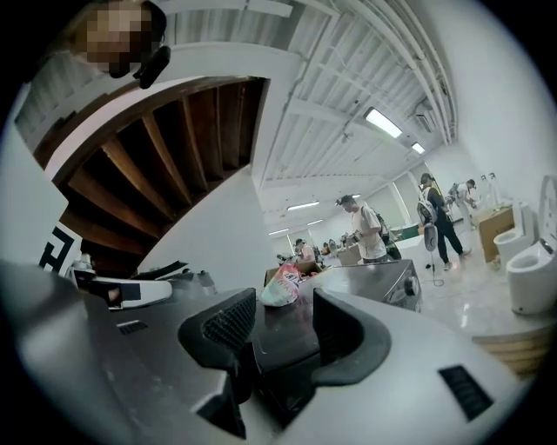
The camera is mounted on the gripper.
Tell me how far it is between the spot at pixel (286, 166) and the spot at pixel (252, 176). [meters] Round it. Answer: 0.83 meters
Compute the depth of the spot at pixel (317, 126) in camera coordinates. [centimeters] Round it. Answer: 177 centimeters
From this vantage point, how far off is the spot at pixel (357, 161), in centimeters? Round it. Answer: 310 centimeters
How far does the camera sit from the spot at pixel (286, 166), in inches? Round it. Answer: 102 inches
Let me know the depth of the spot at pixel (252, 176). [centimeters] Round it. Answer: 217 centimeters
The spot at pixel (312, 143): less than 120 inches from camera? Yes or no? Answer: yes
